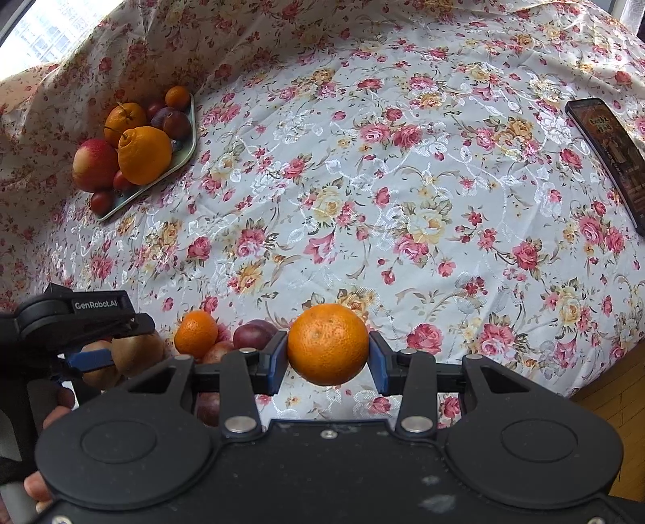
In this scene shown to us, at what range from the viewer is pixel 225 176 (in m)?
0.278

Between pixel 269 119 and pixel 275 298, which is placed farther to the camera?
pixel 269 119

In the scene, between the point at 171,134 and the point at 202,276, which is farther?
the point at 171,134

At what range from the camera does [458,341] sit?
0.196 metres

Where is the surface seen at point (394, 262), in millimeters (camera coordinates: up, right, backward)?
(2, 47, -222)

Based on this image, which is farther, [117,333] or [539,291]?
[539,291]

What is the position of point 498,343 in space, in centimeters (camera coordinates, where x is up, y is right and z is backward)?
(-5.7, 12.2, -18.9)

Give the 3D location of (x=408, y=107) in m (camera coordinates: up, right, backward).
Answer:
(0.154, 0.076, -0.258)

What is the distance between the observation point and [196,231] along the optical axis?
267 millimetres

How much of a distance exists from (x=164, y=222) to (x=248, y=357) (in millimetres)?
249

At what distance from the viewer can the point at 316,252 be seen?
0.237 m

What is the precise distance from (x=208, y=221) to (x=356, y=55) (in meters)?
0.260

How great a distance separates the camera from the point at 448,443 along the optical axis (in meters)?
0.048

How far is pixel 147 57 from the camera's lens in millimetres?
263

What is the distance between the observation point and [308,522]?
0.033 m

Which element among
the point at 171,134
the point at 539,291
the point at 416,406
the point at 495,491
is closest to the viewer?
the point at 495,491

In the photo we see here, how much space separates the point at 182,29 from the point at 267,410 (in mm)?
424

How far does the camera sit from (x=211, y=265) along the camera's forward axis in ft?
0.836

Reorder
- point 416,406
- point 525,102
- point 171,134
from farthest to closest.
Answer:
point 171,134
point 525,102
point 416,406

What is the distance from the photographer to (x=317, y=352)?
0.109 metres

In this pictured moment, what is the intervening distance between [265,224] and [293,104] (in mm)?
145

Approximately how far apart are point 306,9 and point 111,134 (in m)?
0.296

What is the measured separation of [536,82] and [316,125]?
0.862ft
